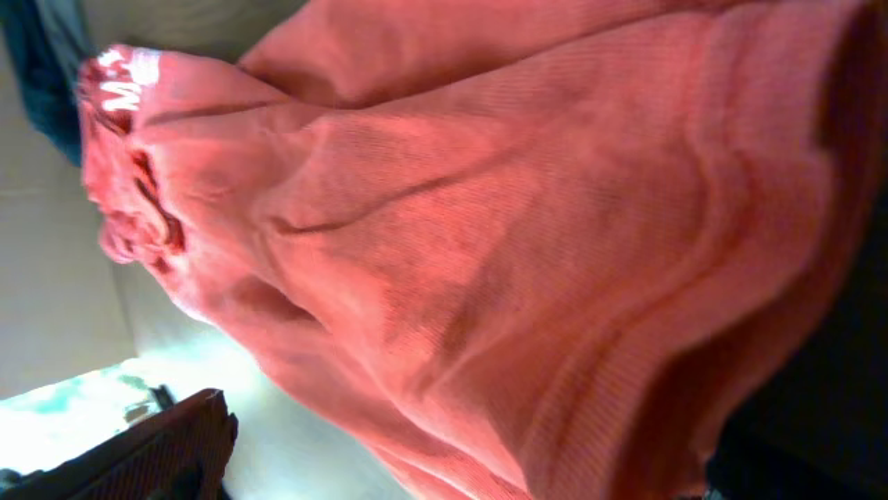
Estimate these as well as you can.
horizontal and vertical end effector correction for the lettered red cloth near (504, 207): 13 millimeters to the right, then 40 millimeters up
end effector to the lettered red cloth near (504, 207) axial: 17 millimeters
